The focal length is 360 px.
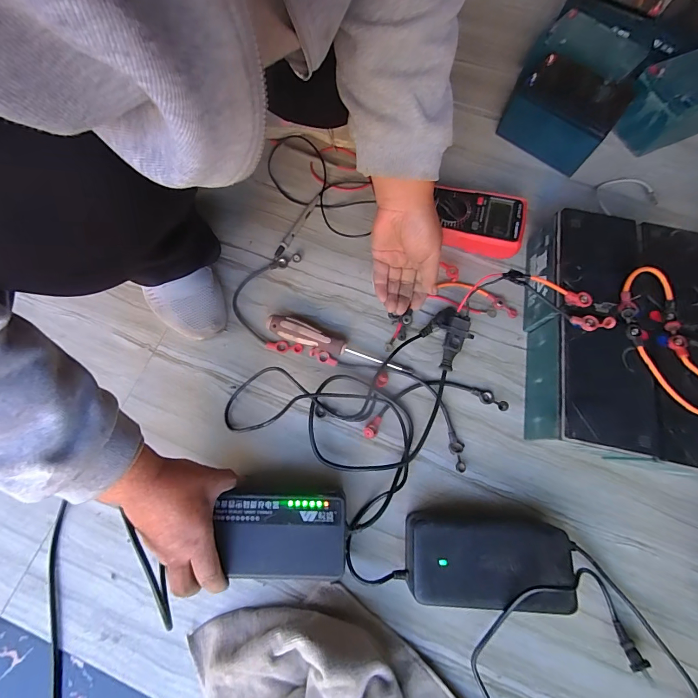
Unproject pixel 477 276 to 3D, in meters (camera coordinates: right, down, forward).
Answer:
(0.192, -0.114, 0.544)

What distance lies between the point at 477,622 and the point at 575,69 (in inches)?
29.96

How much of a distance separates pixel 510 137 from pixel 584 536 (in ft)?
1.93

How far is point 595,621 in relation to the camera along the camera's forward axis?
1.449 feet

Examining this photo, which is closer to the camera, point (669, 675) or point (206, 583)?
point (206, 583)

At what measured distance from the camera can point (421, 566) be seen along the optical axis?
1.331 ft

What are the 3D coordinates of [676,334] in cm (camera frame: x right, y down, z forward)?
(36.8, -2.0, 41.9)

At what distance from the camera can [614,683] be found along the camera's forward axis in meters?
0.43

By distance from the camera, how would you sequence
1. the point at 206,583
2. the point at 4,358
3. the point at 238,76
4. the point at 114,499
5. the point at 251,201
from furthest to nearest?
the point at 251,201 > the point at 206,583 > the point at 114,499 > the point at 4,358 > the point at 238,76

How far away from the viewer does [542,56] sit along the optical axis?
54.7 centimetres

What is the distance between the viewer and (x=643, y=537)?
46.6cm

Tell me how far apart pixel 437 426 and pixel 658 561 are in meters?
0.29

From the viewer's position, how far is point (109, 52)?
88 mm

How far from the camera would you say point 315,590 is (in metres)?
0.43

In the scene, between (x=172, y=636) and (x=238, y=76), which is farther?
(x=172, y=636)

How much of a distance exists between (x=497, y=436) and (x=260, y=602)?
1.125ft

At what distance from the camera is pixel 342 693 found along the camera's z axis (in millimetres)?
362

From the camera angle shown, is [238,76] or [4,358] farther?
[4,358]

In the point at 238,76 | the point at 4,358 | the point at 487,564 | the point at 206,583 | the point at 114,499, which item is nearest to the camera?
the point at 238,76

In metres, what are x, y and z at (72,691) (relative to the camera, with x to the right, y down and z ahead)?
(-0.293, 0.357, 0.406)

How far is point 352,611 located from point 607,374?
0.38 meters

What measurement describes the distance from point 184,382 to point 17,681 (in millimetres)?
344

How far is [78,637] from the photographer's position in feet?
1.36
